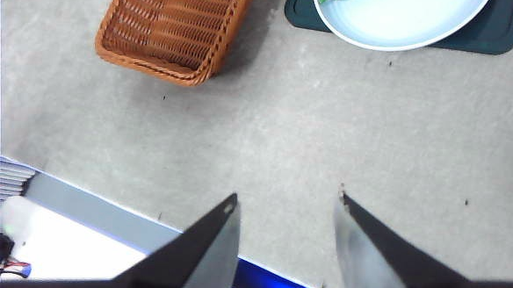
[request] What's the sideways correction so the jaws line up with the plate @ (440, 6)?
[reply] right: 6.5 inches
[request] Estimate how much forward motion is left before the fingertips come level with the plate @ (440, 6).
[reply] 13.6 inches
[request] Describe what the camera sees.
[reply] The camera looks down on a mottled grey surface, with two dark gripper fingers reaching in from the bottom edge. A brown woven basket is at the upper left, and a pale round dish on a dark green tray is at the upper right. At the lower left, past the edge of the surface, there is a bright white area and some blue.
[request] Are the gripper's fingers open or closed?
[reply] Open
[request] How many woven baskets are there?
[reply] There is one woven basket.
